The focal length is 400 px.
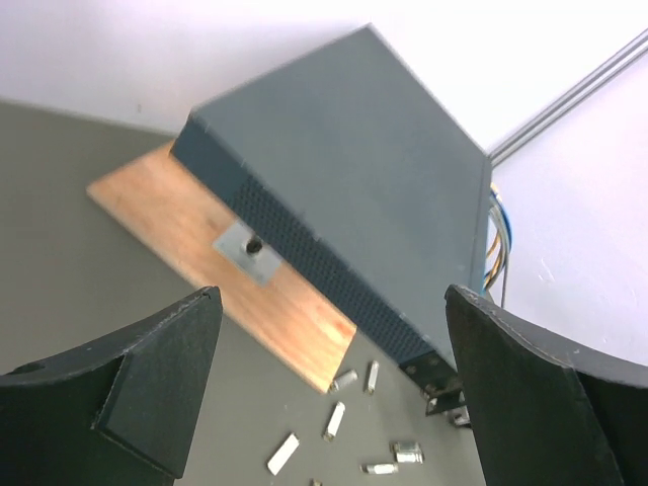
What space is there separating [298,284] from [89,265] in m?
0.298

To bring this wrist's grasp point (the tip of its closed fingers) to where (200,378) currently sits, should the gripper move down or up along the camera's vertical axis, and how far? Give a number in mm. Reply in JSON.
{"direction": "down", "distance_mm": 25}

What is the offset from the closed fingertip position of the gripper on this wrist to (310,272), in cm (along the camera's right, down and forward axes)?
(-1.5, 0.3, 15.0)

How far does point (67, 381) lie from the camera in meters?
0.065

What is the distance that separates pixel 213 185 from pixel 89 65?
0.404m

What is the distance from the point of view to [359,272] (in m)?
0.286

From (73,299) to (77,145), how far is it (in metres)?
0.239

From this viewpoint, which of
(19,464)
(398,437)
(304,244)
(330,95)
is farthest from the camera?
(398,437)

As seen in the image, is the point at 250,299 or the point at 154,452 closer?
the point at 154,452

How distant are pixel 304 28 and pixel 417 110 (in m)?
0.214

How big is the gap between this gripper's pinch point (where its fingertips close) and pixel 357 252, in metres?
0.149

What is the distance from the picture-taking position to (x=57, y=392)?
0.063 meters

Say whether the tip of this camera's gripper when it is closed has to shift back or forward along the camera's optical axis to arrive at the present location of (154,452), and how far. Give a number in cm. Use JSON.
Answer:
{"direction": "back", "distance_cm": 5.3}

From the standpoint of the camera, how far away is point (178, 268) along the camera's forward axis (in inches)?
21.53

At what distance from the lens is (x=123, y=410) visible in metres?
0.082

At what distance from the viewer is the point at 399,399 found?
0.660 metres

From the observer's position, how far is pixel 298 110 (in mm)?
338

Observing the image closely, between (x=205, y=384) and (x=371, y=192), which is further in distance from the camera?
(x=371, y=192)

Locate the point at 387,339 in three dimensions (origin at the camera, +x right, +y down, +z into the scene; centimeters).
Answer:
(4.6, 7.5, 31.0)

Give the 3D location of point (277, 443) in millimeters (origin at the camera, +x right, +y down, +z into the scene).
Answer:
(-66, 259, 507)

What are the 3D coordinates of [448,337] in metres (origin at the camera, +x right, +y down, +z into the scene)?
(0.094, 0.075, 0.314)

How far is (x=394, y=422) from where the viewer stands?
63.0cm

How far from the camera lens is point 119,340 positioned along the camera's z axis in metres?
0.093

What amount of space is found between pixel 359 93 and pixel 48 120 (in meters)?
0.450

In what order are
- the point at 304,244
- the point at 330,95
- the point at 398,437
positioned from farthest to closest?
the point at 398,437 → the point at 330,95 → the point at 304,244

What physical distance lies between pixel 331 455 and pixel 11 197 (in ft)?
1.727

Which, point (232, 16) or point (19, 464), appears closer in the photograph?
point (19, 464)
